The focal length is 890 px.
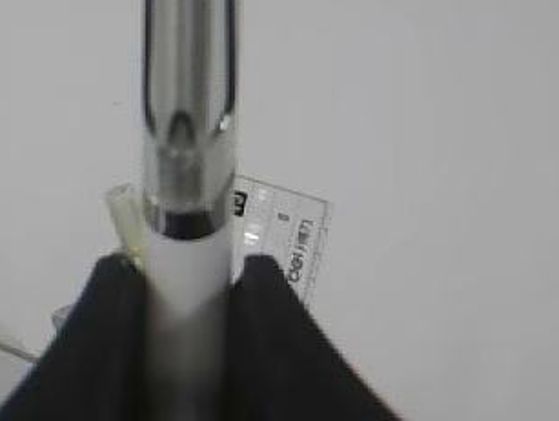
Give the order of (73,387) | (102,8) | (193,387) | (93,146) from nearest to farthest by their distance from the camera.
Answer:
(73,387) < (193,387) < (93,146) < (102,8)

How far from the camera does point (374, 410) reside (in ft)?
0.28

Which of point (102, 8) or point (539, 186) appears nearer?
point (539, 186)

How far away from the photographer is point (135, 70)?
0.49 meters

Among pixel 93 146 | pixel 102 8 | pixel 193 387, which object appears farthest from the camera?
pixel 102 8

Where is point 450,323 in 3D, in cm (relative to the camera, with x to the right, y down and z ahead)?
(6.3, 4.1, 35.1)

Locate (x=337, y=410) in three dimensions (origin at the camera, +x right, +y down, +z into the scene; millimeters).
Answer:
(5, 18, 84)

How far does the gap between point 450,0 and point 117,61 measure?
0.22 meters

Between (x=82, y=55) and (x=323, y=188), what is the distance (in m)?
0.18

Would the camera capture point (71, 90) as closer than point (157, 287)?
No

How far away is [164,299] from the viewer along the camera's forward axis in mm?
104

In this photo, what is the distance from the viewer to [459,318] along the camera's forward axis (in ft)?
1.16

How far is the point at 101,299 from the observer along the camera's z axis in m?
0.10

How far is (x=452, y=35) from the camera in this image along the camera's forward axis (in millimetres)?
533

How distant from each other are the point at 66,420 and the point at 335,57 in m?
0.44

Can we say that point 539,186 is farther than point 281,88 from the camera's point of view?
No

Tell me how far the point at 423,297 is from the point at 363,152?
0.10m

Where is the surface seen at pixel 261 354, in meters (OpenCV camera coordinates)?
(-0.002, 0.014, 0.094)

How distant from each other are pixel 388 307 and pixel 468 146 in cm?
12.1

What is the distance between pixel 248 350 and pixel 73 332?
0.061 feet

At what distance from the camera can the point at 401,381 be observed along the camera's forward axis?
0.33m

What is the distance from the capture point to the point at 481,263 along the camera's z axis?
378 mm

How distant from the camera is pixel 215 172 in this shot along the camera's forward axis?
98mm
